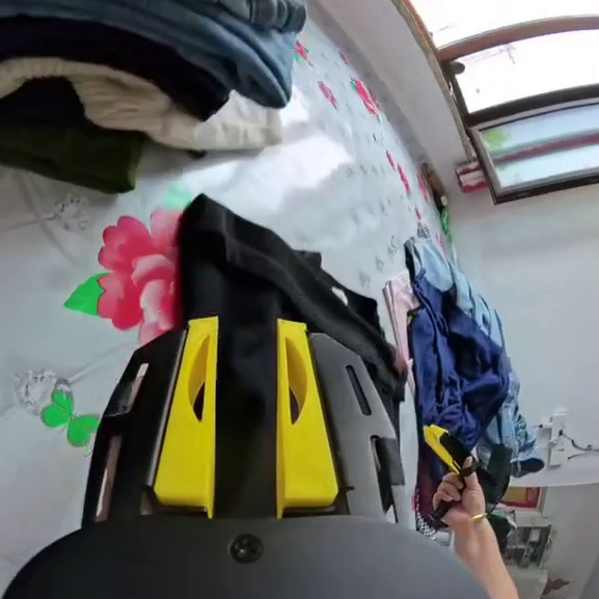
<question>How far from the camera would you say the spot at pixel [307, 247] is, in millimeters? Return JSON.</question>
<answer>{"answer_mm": 492}</answer>
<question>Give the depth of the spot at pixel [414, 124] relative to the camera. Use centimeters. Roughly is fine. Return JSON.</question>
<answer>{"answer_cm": 185}</answer>
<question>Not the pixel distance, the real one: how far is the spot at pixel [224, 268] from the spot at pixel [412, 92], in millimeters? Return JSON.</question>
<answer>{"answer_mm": 2048}</answer>
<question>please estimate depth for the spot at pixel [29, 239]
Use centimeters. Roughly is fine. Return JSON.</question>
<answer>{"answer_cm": 17}</answer>
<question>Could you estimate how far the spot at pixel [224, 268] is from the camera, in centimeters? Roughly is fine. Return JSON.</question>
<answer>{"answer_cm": 31}</answer>
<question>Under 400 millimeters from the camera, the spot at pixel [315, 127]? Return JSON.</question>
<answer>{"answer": false}</answer>
